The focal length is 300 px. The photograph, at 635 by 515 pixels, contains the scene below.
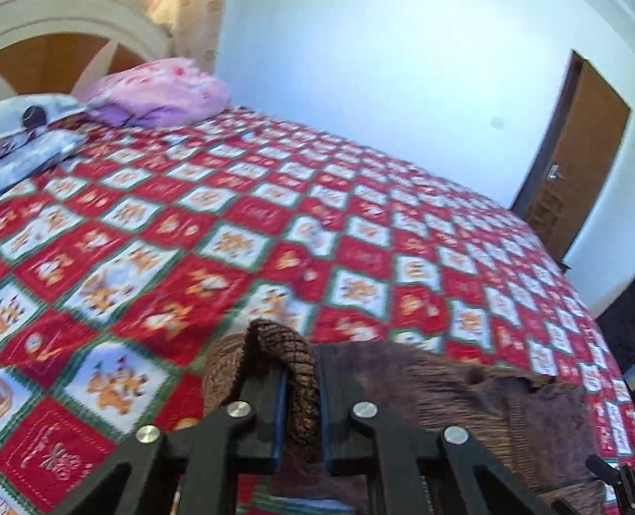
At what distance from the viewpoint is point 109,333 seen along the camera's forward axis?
22.1 centimetres

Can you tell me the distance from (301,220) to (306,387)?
17.04 inches

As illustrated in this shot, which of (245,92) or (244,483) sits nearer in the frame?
(244,483)

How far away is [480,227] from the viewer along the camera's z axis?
2.739 ft

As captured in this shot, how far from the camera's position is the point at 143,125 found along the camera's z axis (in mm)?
740

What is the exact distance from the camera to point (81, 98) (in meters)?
0.689

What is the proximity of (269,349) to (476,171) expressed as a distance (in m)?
2.415

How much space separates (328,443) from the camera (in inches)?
2.40

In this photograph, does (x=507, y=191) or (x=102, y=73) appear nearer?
(x=102, y=73)

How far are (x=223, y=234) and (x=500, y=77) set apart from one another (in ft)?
7.732

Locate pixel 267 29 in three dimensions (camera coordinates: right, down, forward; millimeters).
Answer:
(-341, -1711, 1708)

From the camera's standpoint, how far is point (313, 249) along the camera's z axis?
0.463 m

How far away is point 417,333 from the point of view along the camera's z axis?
14.25 inches

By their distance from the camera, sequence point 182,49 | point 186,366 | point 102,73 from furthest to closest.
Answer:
point 182,49
point 102,73
point 186,366

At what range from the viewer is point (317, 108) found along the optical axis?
6.529 feet

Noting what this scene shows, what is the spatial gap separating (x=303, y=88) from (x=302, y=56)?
0.835 ft

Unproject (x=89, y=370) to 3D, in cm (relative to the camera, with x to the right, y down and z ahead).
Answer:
(-19.6, 9.5, 18.7)

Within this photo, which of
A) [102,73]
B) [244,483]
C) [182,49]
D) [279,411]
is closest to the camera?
[279,411]

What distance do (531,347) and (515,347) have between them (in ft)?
0.209

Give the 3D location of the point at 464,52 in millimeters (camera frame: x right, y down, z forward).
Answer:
(1086, -1515, 1589)

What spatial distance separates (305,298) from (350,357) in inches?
4.25

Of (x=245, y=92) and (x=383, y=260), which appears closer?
(x=383, y=260)

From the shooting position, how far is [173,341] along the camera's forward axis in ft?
0.801
